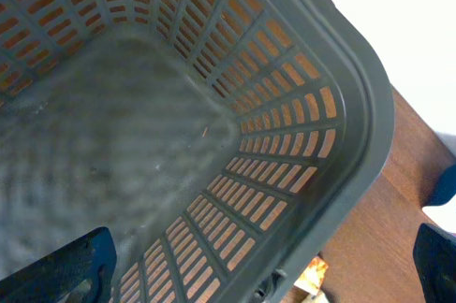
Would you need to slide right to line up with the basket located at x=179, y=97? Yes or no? no
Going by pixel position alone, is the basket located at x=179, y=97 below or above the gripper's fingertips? above
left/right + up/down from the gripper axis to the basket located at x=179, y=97 12.1 cm to the left, then 6.5 cm down
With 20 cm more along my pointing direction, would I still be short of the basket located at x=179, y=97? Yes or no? yes
